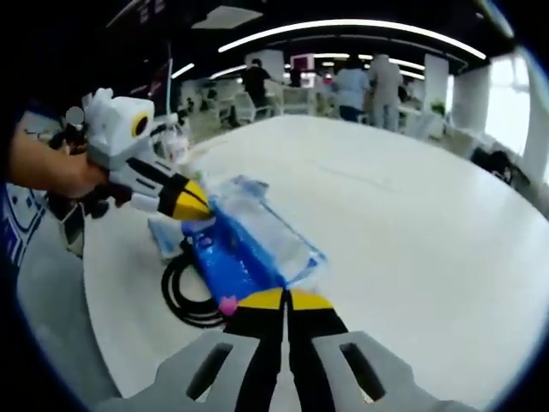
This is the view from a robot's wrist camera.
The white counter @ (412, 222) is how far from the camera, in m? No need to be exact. That's 0.26 m.
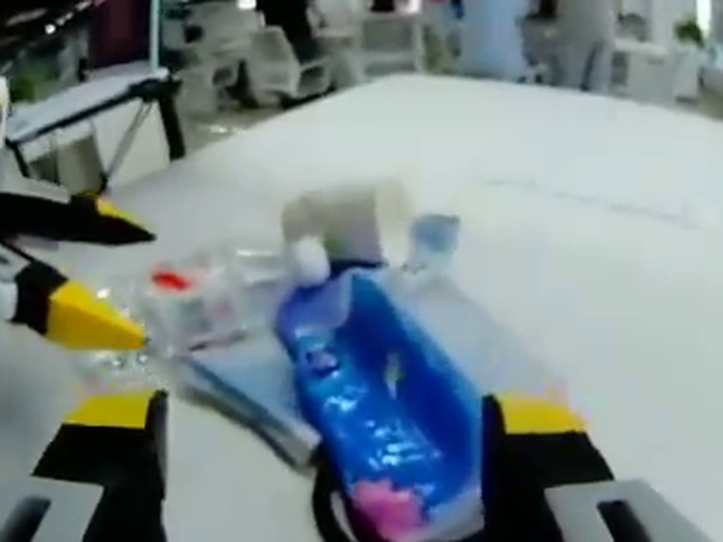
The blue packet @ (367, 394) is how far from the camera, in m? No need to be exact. That's 0.19 m.
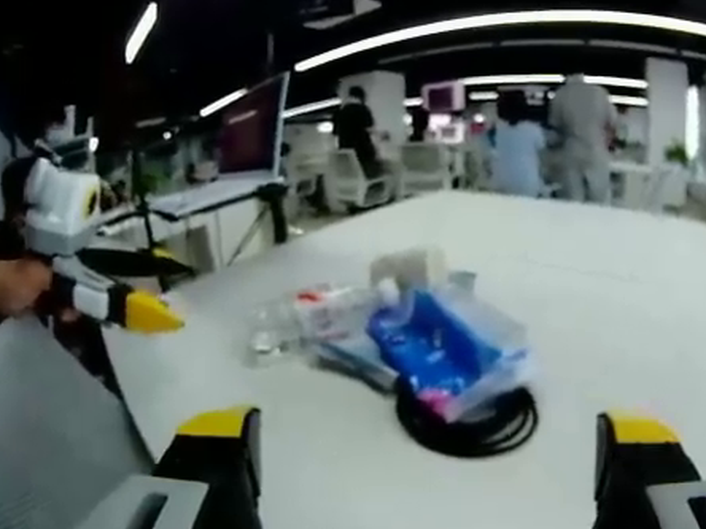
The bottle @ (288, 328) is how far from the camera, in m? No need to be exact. That's 0.40 m.
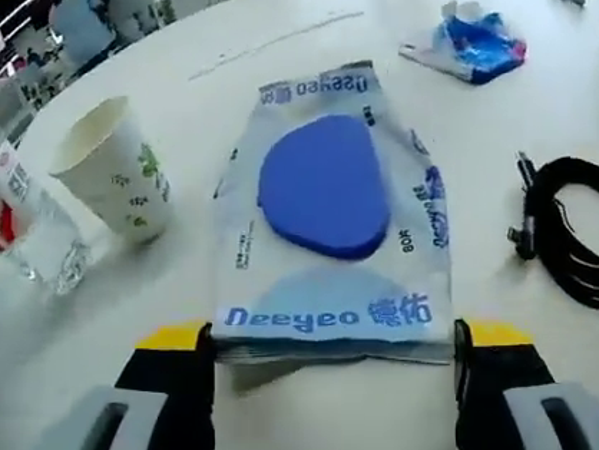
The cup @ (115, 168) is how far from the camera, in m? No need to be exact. That's 0.14 m.
